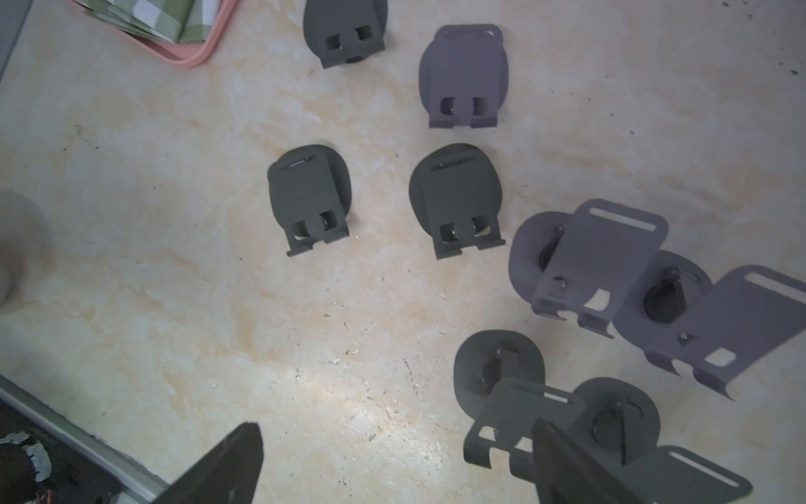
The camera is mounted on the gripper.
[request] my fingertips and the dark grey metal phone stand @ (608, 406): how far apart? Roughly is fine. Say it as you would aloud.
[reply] Twenty-five centimetres.
